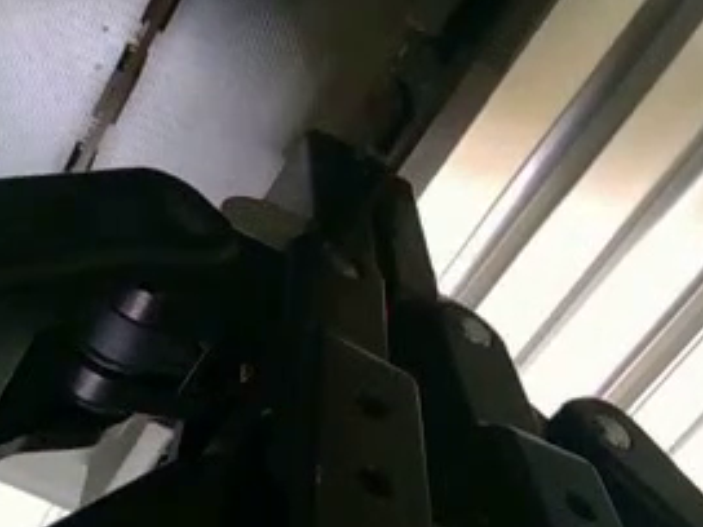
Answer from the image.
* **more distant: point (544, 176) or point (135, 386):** point (544, 176)
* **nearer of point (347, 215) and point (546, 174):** point (347, 215)
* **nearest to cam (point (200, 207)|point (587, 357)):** point (200, 207)
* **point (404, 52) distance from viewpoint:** 0.154 metres
